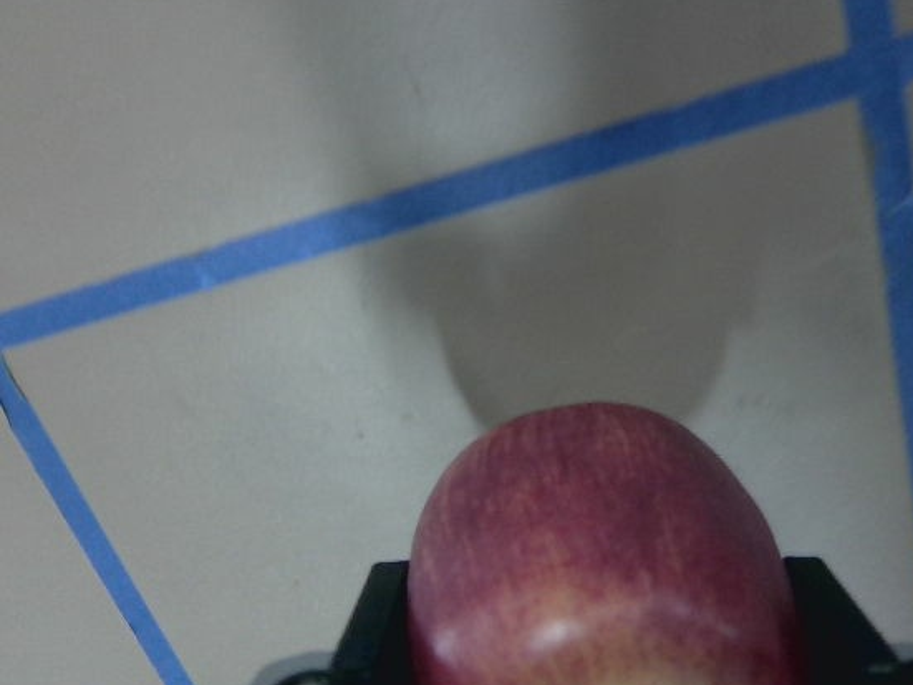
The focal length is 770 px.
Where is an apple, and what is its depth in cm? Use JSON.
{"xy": [594, 563], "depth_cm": 11.8}
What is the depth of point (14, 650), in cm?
24.9
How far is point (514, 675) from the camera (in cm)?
11.5
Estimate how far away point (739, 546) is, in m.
0.13
